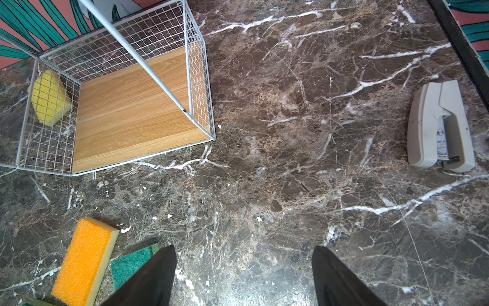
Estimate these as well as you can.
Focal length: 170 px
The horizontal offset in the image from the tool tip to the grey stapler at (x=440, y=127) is 9.5 inches to the right.
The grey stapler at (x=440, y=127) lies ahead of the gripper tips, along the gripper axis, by 5.6 inches.
